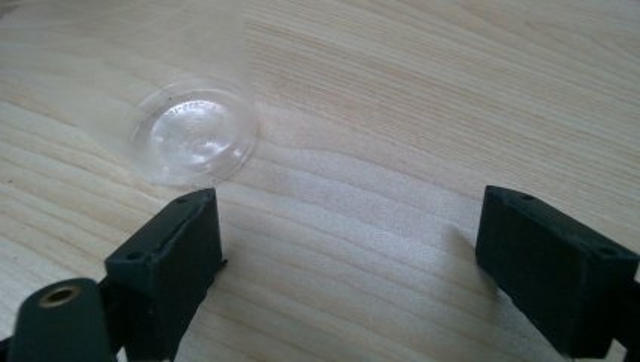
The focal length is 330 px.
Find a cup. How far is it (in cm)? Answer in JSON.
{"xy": [127, 65], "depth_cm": 14.3}
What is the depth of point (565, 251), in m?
0.063
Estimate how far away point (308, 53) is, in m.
0.147
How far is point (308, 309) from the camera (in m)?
0.095
